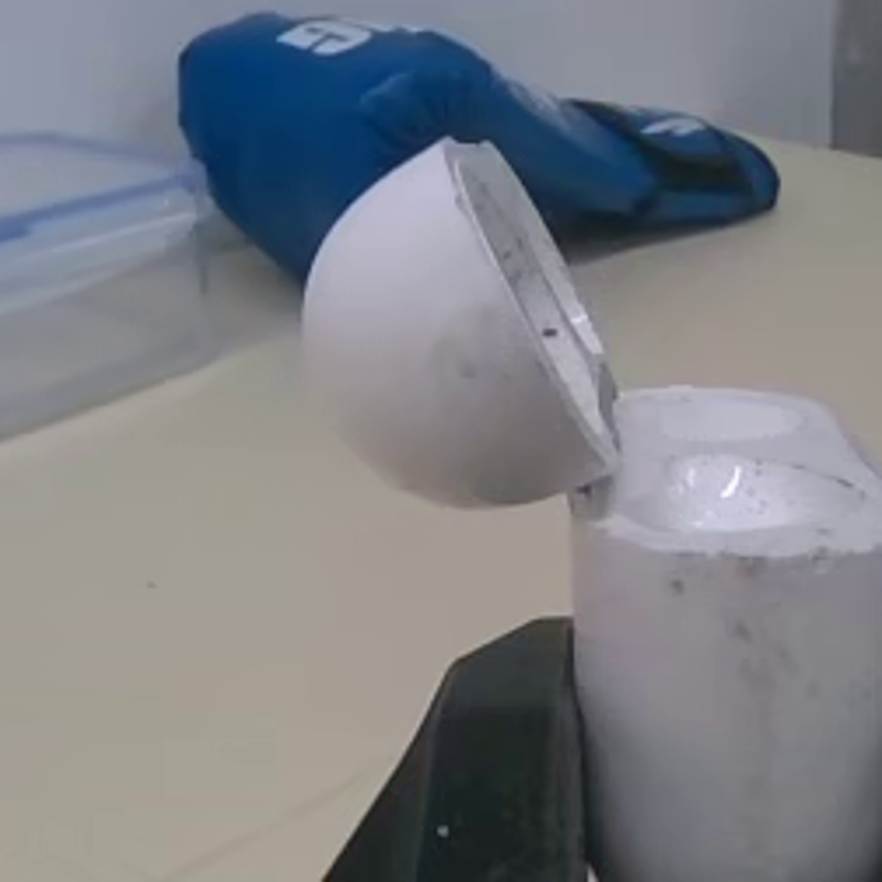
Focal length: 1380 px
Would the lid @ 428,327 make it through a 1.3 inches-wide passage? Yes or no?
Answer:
Yes
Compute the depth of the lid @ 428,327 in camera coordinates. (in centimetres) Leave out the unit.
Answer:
7.1
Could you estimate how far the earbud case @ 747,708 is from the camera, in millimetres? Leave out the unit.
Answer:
74
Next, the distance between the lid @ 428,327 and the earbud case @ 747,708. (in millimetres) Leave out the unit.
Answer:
26
